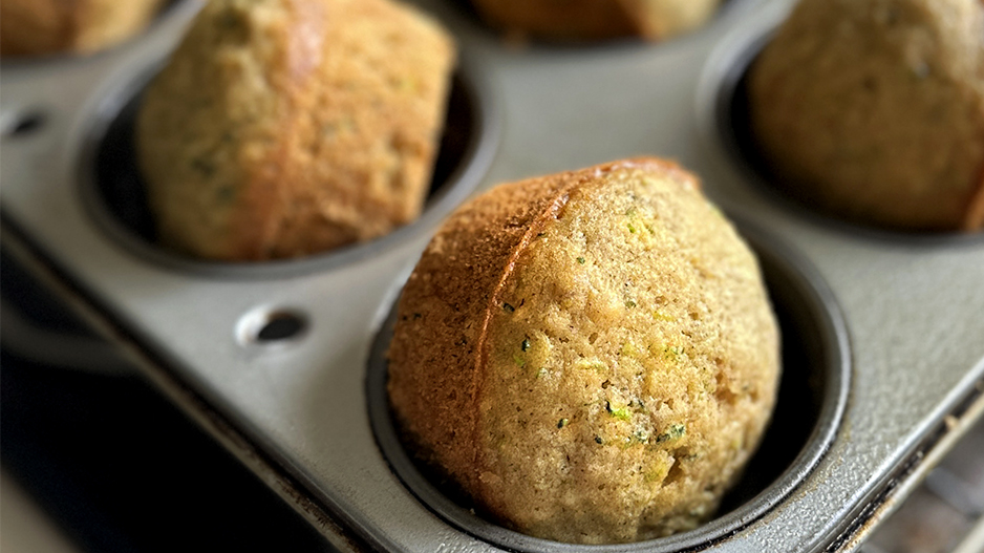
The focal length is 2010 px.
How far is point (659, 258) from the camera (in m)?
0.32
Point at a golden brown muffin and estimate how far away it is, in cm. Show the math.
Position in the image: (585, 353)
Opposite edges: (391, 387), (776, 324)
Size in the image = √((776 - 391)² + (387 - 324)²) = 390 px
Actual size ≈ 6.1 cm
Depth = focal length × actual size / size in the image = 2010 × 6.1 / 390 = 31.4 cm
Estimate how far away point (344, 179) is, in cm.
36.3
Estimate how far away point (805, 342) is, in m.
0.35
